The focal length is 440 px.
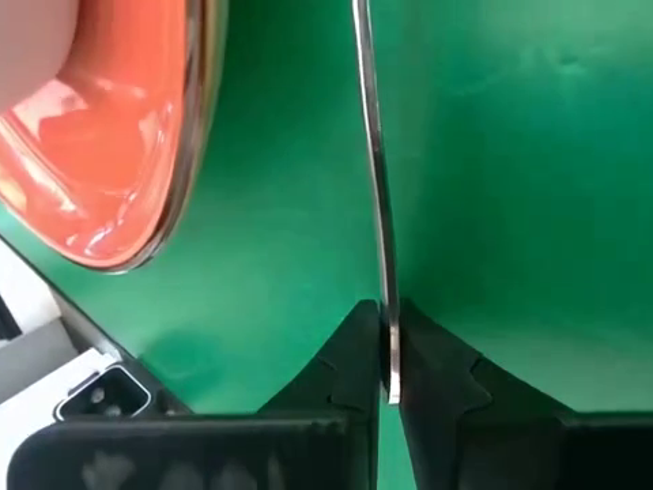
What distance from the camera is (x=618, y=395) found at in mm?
83

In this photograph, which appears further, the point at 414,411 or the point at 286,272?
the point at 286,272

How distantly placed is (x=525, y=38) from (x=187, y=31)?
0.168 ft

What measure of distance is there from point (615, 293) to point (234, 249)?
11.3cm

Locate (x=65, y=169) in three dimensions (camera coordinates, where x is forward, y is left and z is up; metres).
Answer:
(0.153, 0.087, 0.025)

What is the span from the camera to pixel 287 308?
147mm

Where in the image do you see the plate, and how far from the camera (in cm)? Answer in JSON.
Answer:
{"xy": [98, 150], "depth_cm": 13.6}

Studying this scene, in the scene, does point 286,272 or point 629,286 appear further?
point 286,272

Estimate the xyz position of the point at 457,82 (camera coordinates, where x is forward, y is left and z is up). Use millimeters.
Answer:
(75, -23, 28)

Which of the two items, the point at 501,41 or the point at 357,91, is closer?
the point at 501,41

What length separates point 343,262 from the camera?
0.117 meters

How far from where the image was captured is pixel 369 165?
9.4 cm

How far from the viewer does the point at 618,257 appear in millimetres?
71

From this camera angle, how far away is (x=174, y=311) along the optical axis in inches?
8.50

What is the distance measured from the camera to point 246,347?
0.601 ft

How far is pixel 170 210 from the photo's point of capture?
3.92 inches

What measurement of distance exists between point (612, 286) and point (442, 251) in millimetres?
33

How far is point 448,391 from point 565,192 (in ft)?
0.125
